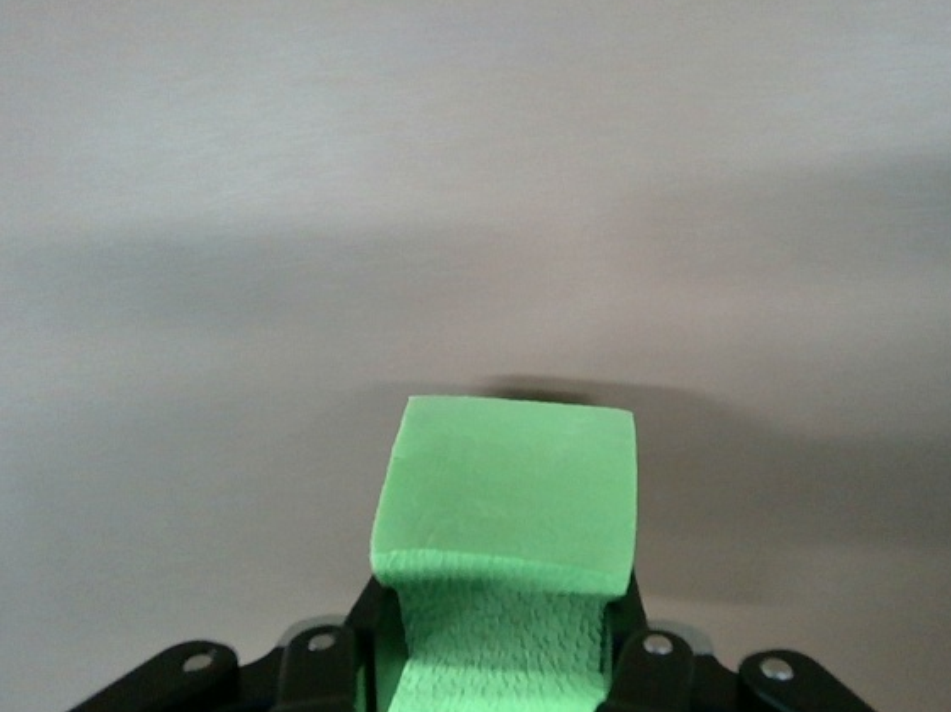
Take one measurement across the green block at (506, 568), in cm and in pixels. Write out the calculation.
Physical size ≈ 5.1 cm
Edge pixels: (372, 554), (628, 581)
Size in pixels = sqrt((628 - 372)^2 + (581 - 554)^2) = 257 px
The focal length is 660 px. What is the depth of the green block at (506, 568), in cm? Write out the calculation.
Depth = focal length * physical size / size in pixels = 660 * 5.1 / 257 = 13.1 cm
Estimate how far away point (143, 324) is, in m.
0.219
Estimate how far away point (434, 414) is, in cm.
16.7
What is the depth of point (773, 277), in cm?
18.9
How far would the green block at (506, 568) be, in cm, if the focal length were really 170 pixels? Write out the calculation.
Depth = focal length * physical size / size in pixels = 170 * 5.1 / 257 = 3.4 cm
